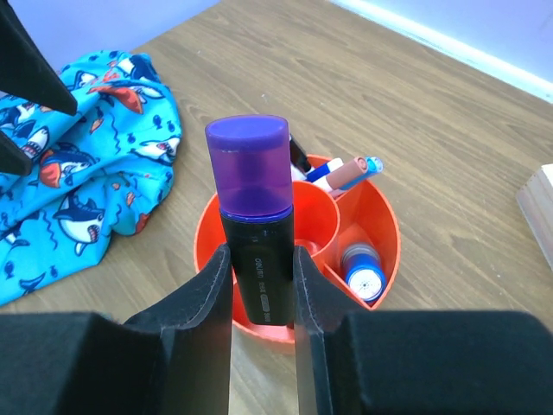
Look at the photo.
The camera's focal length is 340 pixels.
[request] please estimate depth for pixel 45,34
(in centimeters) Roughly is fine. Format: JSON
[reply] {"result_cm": 51}
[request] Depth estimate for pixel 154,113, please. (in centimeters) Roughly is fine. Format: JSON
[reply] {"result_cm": 42}
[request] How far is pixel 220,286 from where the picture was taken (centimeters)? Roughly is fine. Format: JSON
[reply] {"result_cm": 10}
